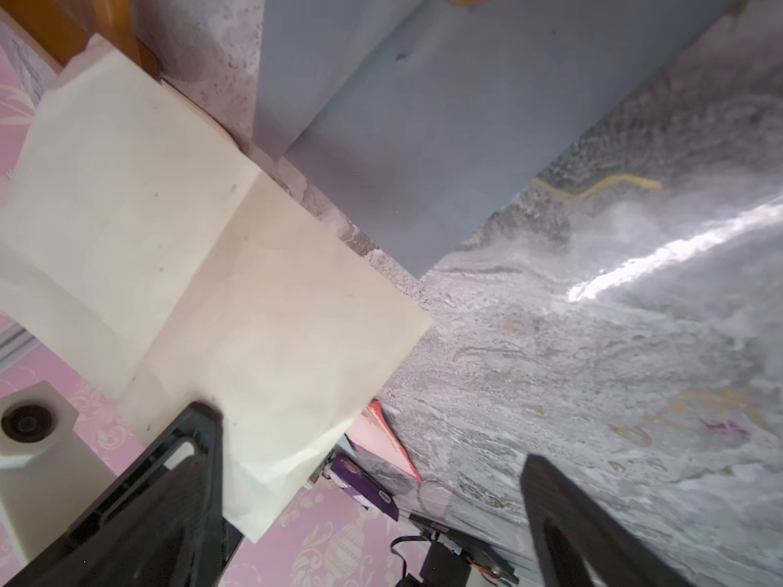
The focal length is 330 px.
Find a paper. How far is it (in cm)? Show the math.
Position in the image: (195, 264)
Edges: (24, 144), (345, 432)
Apparent size = sqrt((345 - 24)**2 + (432 - 144)**2) = 431 px
Actual size ~ 18.7 cm
Depth = focal length * actual size / apparent size = 330 * 18.7 / 431 = 14.3 cm
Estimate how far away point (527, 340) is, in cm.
15.7
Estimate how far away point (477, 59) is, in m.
0.096
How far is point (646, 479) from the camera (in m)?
0.170
